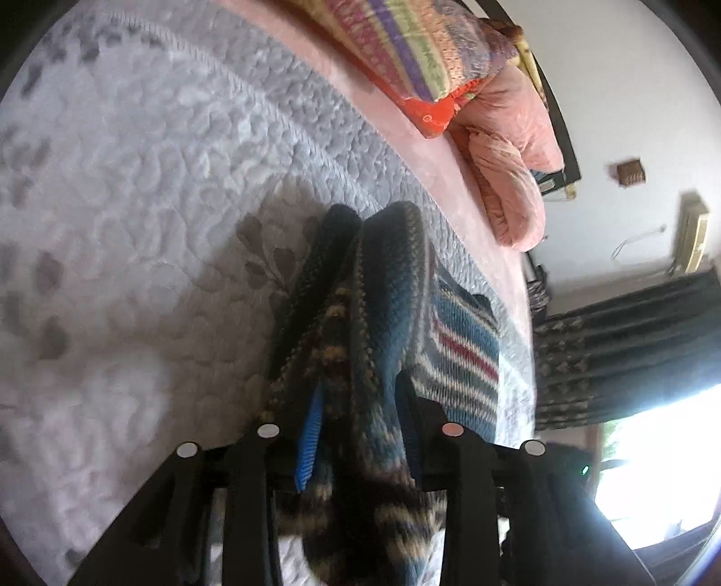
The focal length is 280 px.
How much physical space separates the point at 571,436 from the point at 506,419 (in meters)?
2.18

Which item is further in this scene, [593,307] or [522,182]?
[593,307]

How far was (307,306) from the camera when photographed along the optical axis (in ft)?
0.61

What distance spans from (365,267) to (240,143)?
14.3cm

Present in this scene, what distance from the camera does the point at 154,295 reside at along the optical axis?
121 mm

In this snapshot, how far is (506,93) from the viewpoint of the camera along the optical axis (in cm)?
50.9

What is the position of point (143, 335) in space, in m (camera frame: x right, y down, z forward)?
(-0.113, 0.015, 0.113)

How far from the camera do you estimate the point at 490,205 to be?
0.73 m

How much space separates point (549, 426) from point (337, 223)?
8.374 feet

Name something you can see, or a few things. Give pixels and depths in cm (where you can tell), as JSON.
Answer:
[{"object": "colourful striped pillow", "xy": [405, 50]}, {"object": "pink pillow", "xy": [509, 180], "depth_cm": 64.5}]

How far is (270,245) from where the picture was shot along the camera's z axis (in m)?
0.19

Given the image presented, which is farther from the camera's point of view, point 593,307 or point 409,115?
point 593,307

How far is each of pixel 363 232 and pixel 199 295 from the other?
117 mm

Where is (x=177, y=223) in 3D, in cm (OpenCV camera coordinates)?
(-11.0, -5.0, 13.6)

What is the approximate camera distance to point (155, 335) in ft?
0.39

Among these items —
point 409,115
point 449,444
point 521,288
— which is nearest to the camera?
point 449,444

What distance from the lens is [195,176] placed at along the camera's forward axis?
146 millimetres

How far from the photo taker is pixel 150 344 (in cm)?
11.5
